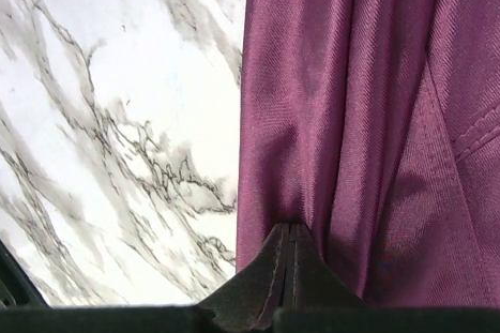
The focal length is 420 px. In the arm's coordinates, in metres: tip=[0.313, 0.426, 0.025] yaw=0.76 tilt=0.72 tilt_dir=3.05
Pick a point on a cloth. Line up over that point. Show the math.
Cloth: pixel (445, 74)
Where the gripper would land: (302, 226)
Error right in the image ~ 0.047 m
Error up in the image ~ 0.057 m
Image right, in the arm's axes = (cos(yaw), sin(yaw)) = (cos(0.76), sin(0.76)) = (0.725, 0.689)
Image up, in the arm's axes = (-sin(yaw), cos(yaw)) = (-0.689, 0.725)
Move = error right * image right + error up * image up = 0.047 * (0.725, 0.689) + 0.057 * (-0.689, 0.725) = (-0.005, 0.074) m
Target = tip + move = (0.313, 0.426) + (-0.005, 0.074) = (0.308, 0.500) m
Length of the move = sqrt((-0.005)**2 + 0.074**2) = 0.074 m
Lined up before moving (within 0.02 m)? 0.074 >= 0.02, so no
